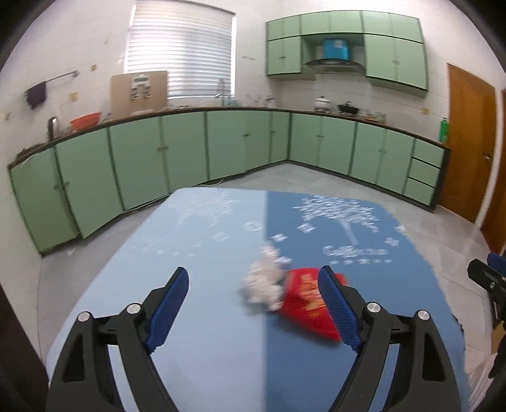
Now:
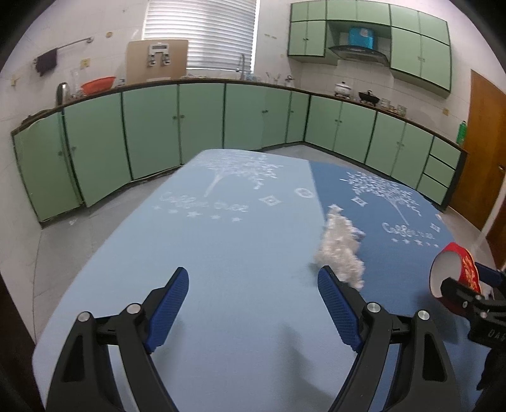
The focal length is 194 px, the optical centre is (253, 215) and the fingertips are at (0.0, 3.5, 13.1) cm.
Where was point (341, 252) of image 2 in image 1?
[255, 281]
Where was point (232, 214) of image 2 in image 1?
[188, 250]
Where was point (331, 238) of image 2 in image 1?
[253, 269]
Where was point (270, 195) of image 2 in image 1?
[222, 232]
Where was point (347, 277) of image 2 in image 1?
[259, 300]
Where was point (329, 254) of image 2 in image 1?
[247, 282]
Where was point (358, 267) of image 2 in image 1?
[272, 292]
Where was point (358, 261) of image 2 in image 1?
[273, 286]
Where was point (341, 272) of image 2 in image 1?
[254, 295]
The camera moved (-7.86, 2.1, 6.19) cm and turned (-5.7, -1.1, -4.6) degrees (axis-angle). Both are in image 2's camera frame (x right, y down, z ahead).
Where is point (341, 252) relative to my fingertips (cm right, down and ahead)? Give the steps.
In image 1: (255, 281)
Lens distortion: too large to triangulate
Depth ≈ 16.3 cm
Right of the camera ≈ 8.1 cm
Down from the camera ≈ 3.4 cm
Offset = (right, down, depth) − fingertips = (8.1, 3.4, 16.3) − (0.0, 3.5, 13.1) = (8.1, -0.1, 3.2) cm
Between the fingers? no
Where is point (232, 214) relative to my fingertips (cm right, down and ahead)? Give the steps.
In image 1: (188, 250)
Lens distortion: too large to triangulate
Depth ≈ 25.1 cm
Right of the camera = (x − centre x) × depth / focal length = (232 − 253) × 25.1 / 194 = -2.7 cm
Down from the camera = (y − centre y) × depth / focal length = (214 − 215) × 25.1 / 194 = -0.1 cm
Offset = (right, down, depth) − fingertips = (-2.7, -0.1, 25.1) − (0.0, 3.5, 13.1) = (-2.7, -3.6, 12.0) cm
Between the fingers? no
